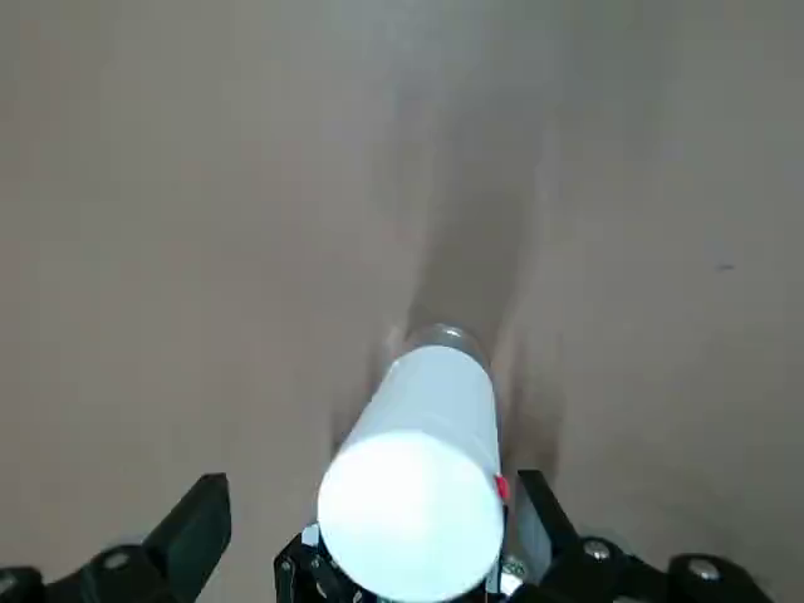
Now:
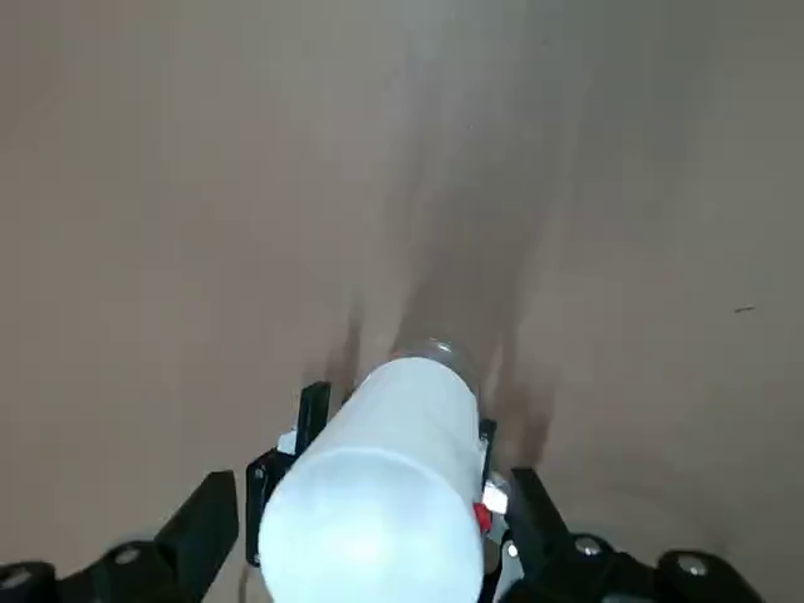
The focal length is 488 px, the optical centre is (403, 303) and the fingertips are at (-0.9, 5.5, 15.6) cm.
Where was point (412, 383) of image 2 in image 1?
[431, 369]
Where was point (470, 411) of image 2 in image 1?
[486, 391]
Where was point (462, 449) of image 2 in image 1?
[481, 428]
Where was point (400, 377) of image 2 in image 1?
[419, 364]
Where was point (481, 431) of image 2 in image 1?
[497, 419]
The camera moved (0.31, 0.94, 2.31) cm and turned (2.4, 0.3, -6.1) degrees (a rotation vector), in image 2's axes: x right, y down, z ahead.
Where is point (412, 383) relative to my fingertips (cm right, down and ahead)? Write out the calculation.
Same point in image 1: (431, 369)
Lens distortion: small
Without the rotation = (431, 369) rotated by (-2.4, -0.3, 6.1) degrees = (420, 392)
Disparity in y = 392 - 383 = 9 px, too small to triangulate
Estimated depth ~ 17.2 cm
Right of the camera = (x - centre x) * depth / focal length = (412 - 403) * 17.2 / 488 = 0.3 cm
Down from the camera = (y - centre y) * depth / focal length = (383 - 303) * 17.2 / 488 = 2.8 cm
From the fingertips = (right, down, depth) - fingertips = (0.3, 2.8, 17.2) - (-0.9, 5.5, 15.6) = (1.2, -2.7, 1.6) cm
Between the fingers? no
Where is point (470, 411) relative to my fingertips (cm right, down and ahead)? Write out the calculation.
Same point in image 1: (486, 391)
Lens distortion: small
Without the rotation = (486, 391) rotated by (-2.4, -0.3, 6.1) degrees = (473, 420)
Disparity in y = 420 - 411 = 9 px, too small to triangulate
Estimated depth ~ 18.7 cm
Right of the camera = (x - centre x) * depth / focal length = (470 - 403) * 18.7 / 488 = 2.6 cm
Down from the camera = (y - centre y) * depth / focal length = (411 - 303) * 18.7 / 488 = 4.1 cm
From the fingertips = (right, down, depth) - fingertips = (2.6, 4.1, 18.7) - (-0.9, 5.5, 15.6) = (3.5, -1.4, 3.1) cm
Between the fingers? no
